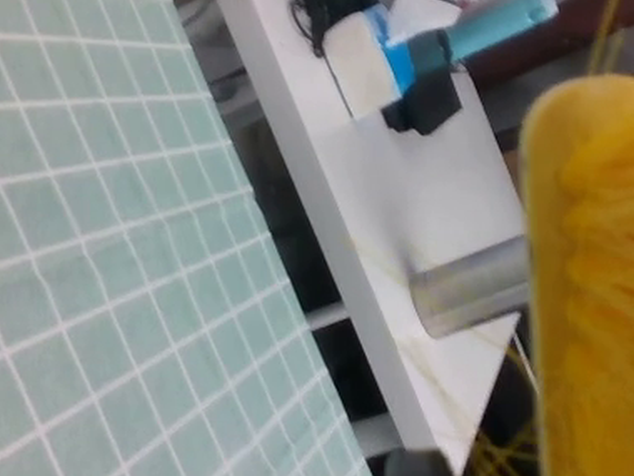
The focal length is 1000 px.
camera to the spot at (42, 79) distance pls
Answer in feet. Digits only.

1.9

What is the distance between the camera and the spot at (404, 211)? Answer in feet. Digits only.

4.0

Pick the farther one: the spot at (397, 349) or the spot at (501, 413).

spot at (501, 413)

In three-dimensional space, how far apart are the spot at (501, 413) and the spot at (404, 211)? Answer in feet. Digits only.

4.7

